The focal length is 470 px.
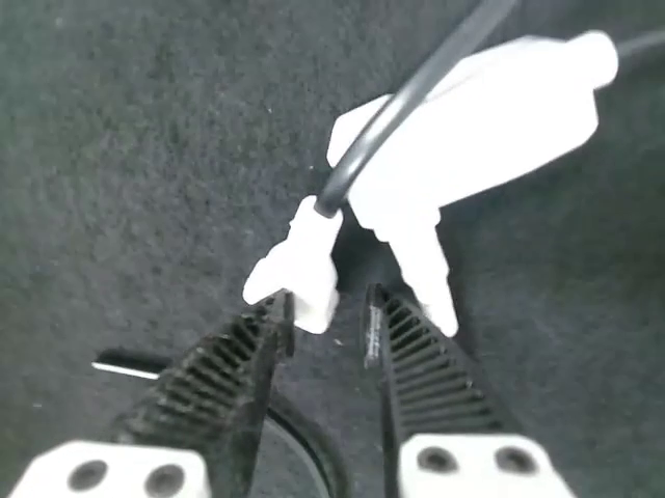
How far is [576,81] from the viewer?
8.3 cm

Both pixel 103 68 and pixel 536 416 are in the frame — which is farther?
pixel 536 416

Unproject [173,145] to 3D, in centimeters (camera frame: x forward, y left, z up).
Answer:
(11.9, 3.9, 2.4)

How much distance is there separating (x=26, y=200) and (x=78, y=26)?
0.049 meters

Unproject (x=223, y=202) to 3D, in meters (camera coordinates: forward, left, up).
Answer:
(0.124, 0.027, 0.010)

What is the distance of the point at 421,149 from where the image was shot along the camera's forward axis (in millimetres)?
89

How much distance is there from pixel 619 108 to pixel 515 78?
0.135 feet

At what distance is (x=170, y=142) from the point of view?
119 mm

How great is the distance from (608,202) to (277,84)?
8.5 centimetres

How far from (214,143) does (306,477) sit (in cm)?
11.2

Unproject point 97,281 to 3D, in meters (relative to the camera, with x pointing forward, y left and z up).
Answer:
(0.136, 0.066, -0.011)

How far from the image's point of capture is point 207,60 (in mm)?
111

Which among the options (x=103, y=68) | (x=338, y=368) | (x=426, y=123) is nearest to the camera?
(x=426, y=123)

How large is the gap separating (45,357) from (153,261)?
52 mm

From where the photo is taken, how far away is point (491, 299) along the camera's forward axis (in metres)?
0.128

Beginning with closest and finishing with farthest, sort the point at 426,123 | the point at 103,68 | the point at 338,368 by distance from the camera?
the point at 426,123 → the point at 103,68 → the point at 338,368

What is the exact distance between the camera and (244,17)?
0.107 meters

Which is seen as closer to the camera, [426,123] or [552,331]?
[426,123]

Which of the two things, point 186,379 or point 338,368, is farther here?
point 338,368

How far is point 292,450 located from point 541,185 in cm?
11.0

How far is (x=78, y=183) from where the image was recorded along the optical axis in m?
0.125

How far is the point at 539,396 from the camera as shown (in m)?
0.138

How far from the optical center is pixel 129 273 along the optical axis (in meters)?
0.134
